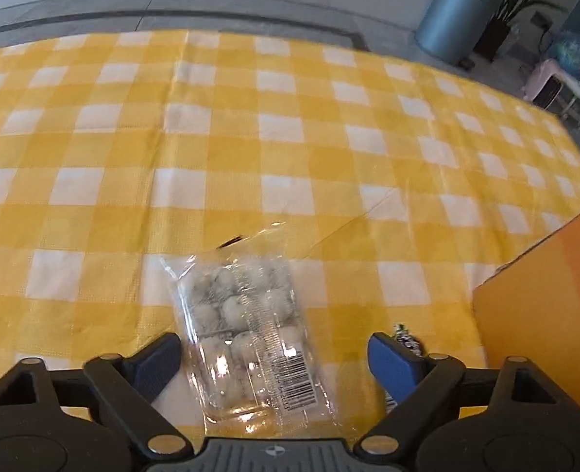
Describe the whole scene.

A clear packet with a barcode lies on a yellow and white checked surface, between the dark fingers of a gripper. Part of a brown, cardboard-like box shows at the right edge, and a small dark and silvery object sits near the right finger. Blurry items are visible in the background at the top right.

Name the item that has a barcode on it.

A clear plastic packet of pale, round-looking pieces

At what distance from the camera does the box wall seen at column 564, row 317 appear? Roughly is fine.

5 inches

